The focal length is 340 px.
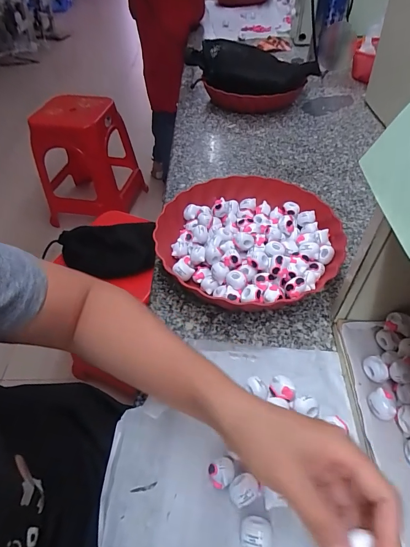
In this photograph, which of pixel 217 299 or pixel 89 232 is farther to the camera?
pixel 89 232

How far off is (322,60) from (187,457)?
115.6cm

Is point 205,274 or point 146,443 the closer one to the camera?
point 146,443

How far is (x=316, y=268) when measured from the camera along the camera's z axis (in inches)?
17.01

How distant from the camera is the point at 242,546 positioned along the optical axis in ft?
0.88

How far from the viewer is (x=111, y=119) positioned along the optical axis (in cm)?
161.3

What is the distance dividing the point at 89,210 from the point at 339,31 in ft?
4.14

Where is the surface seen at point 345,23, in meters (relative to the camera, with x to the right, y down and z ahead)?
(0.397, -0.706, 0.964)

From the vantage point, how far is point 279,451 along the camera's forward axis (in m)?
0.21

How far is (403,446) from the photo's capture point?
0.973 ft

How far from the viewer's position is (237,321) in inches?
16.38

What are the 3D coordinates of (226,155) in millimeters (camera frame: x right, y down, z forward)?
(43, -240, 691)

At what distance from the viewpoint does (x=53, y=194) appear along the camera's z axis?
1639 millimetres

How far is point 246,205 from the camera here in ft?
1.78

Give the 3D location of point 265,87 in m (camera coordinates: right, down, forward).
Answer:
(0.140, -0.431, 0.790)

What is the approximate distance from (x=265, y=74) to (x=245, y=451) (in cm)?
82.3

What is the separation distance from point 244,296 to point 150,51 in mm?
1354

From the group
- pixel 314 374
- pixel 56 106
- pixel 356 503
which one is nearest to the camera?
pixel 356 503

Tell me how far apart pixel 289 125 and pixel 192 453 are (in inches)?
27.88

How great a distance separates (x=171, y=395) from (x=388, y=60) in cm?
89.1

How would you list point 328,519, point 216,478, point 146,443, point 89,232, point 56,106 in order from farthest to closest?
point 56,106
point 89,232
point 146,443
point 216,478
point 328,519

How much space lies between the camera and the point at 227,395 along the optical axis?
0.788 ft

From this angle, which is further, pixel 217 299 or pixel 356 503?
pixel 217 299
